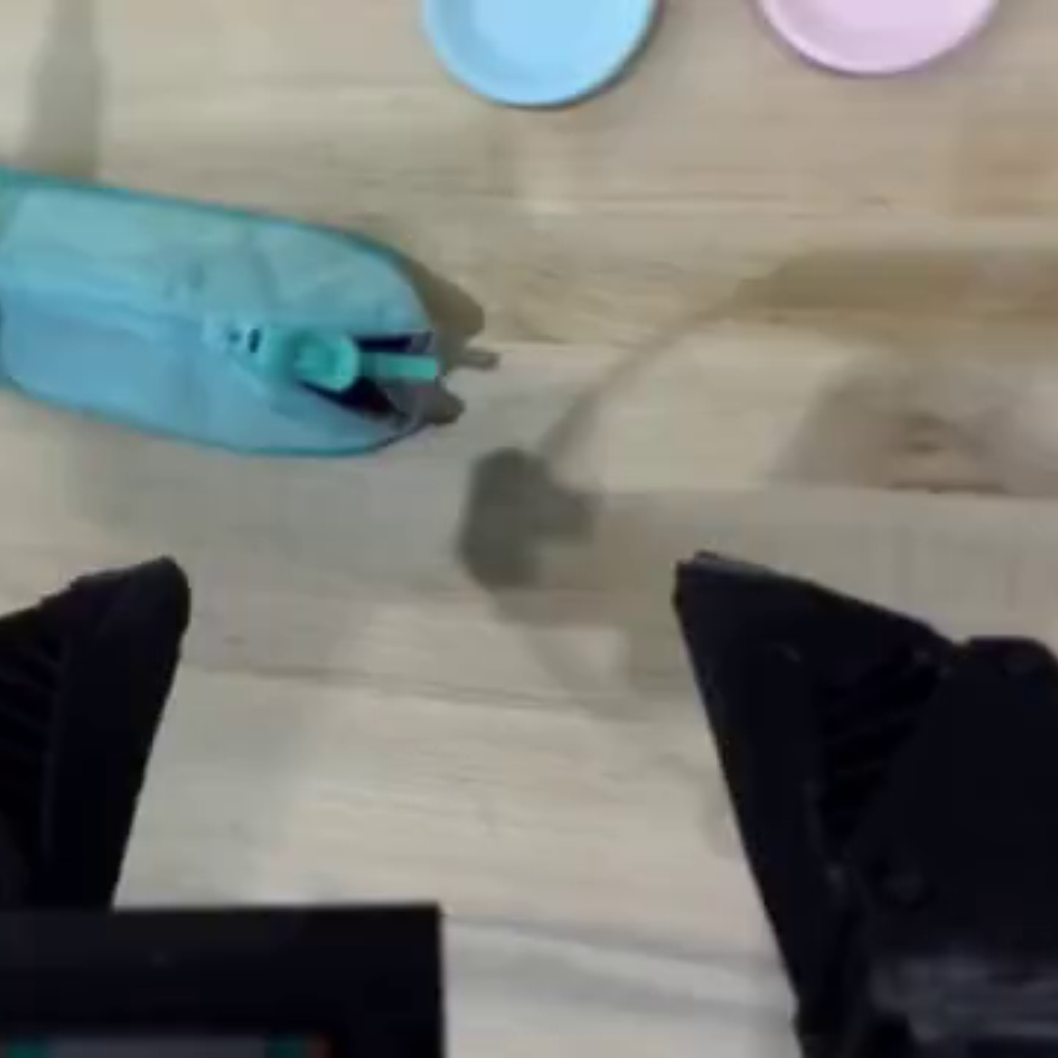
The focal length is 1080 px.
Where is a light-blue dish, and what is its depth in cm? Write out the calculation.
Position in the image: (533, 54)
Opposite edges: (439, 52), (633, 52)
Size in the image = 633 - 439 = 194 px
Actual size ≈ 6.6 cm
Depth = focal length * actual size / size in the image = 1080 * 6.6 / 194 = 36.7 cm
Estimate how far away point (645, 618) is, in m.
0.39
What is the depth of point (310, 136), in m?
0.40
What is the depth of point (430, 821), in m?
0.42
